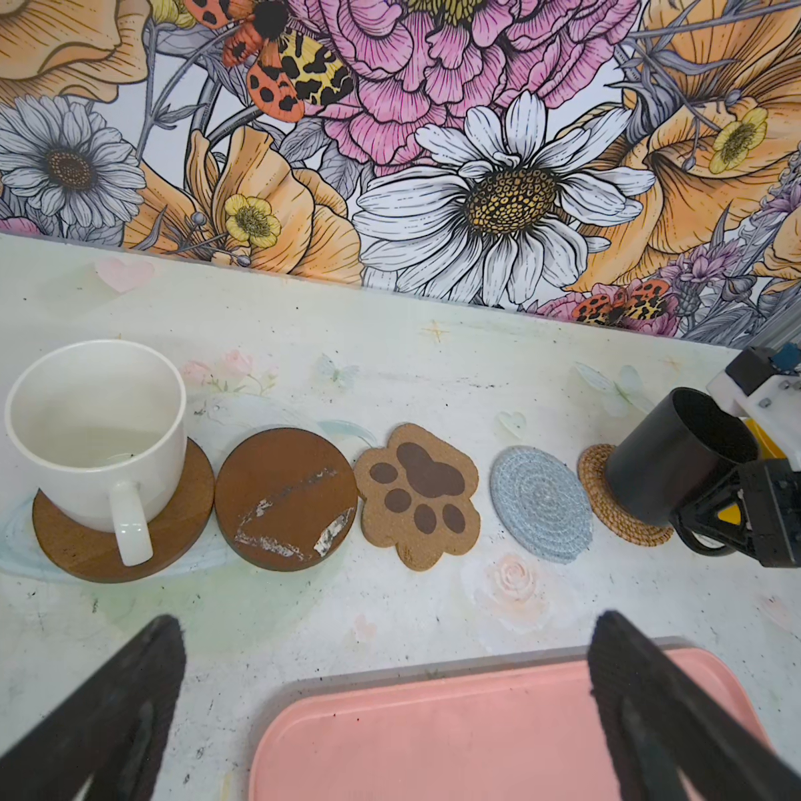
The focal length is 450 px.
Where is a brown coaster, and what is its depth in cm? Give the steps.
Location: (288, 488)
Opposite edges: (285, 428), (285, 571)
Size in the image = 571 - 428 = 143 px
Actual size ~ 10.8 cm
Depth = focal length * actual size / size in the image = 450 * 10.8 / 143 = 34.0 cm
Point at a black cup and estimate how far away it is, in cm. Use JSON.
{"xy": [688, 443], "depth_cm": 36.6}
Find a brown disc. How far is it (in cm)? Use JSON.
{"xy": [79, 549], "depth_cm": 28.3}
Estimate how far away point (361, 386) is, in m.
0.45
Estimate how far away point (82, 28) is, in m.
0.36
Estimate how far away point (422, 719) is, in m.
0.29
